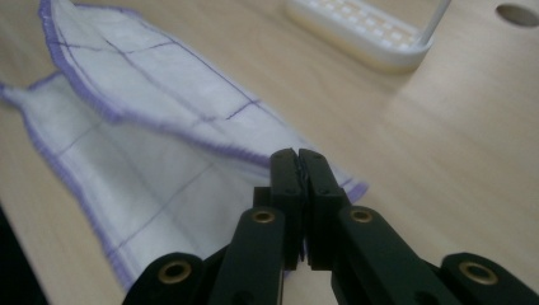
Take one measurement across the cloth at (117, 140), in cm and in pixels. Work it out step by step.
Physical span ≈ 16.0 cm
Endpoints: (72, 191), (196, 53)
Span in the image = √((196 - 72)² + (191 - 53)²) = 186 px
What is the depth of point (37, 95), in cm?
23.7
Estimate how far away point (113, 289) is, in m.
0.162
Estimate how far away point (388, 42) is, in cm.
27.3
